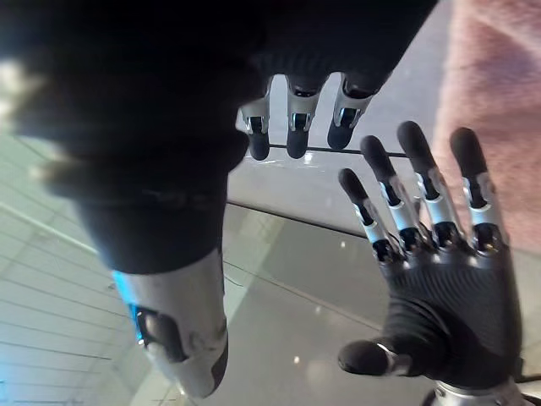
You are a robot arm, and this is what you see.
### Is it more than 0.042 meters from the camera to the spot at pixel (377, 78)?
Yes.

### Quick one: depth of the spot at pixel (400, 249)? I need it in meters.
About 0.194 meters.

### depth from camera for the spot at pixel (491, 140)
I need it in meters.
About 0.198 meters.

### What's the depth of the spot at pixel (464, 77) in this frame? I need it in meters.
About 0.174 meters.

